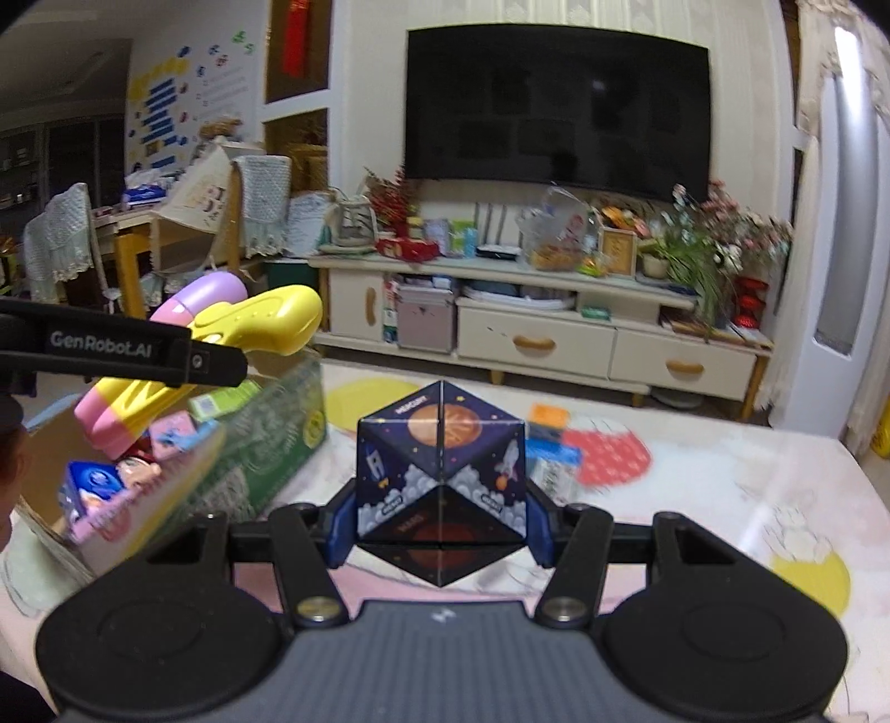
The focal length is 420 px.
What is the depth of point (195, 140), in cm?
164.5
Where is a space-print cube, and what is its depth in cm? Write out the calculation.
Pixel: (440, 465)
Opposite edges: (357, 464), (525, 463)
Size in pixels = √((525 - 357)² + (464 - 463)²) = 168 px
Real size ≈ 4.7 cm
Distance = focal length × real size / size in pixels = 420 × 4.7 / 168 = 11.8 cm
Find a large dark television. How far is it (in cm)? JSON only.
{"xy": [539, 104], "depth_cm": 119.3}
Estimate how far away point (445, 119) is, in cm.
131.4
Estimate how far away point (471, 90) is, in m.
1.235
